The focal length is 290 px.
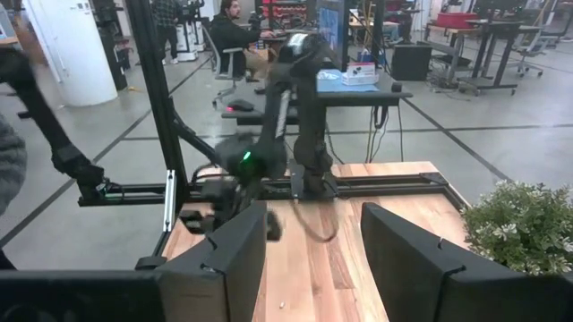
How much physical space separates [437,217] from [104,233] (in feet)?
6.738

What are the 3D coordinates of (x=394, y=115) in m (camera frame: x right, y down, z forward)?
(1.349, -0.596, 3.660)

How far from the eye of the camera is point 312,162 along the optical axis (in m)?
0.738

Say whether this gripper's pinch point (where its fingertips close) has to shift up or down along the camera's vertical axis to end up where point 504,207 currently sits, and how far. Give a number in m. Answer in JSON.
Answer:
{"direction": "down", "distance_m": 0.056}

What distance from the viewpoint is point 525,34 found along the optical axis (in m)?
4.536

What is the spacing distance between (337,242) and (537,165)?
285.1 cm

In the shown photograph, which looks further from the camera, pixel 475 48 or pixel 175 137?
pixel 475 48

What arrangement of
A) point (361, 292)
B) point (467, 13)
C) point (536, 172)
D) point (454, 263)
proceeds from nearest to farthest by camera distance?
point (454, 263) < point (361, 292) < point (536, 172) < point (467, 13)

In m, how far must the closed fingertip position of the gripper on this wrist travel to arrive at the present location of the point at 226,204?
0.404

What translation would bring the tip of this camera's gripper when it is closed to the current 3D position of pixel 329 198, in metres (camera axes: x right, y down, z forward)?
(0.106, 0.077, 0.687)

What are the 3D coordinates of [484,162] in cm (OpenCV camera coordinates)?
(181.0, -0.7, 264.3)

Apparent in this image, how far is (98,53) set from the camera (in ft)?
12.494

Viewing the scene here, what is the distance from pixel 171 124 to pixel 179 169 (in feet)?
0.413

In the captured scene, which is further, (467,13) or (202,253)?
(467,13)

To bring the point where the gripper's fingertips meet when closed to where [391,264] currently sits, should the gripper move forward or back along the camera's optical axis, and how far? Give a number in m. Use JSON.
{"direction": "back", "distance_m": 0.028}

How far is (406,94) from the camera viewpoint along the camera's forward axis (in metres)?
1.180

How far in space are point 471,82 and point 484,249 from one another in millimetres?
4858

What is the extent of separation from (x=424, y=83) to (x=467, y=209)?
498.9 centimetres

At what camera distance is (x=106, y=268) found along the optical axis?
1.682 metres

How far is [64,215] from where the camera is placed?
212.4 cm

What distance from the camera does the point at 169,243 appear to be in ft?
2.185

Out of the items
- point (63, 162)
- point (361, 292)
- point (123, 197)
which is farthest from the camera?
point (123, 197)

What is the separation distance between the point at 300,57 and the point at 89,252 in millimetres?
1922

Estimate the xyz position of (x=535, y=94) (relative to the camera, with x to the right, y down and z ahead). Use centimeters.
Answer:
(363.4, -100.7, 420.9)

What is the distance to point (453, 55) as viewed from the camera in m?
4.625

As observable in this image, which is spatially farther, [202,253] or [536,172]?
[536,172]

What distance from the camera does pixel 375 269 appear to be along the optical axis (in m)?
0.092
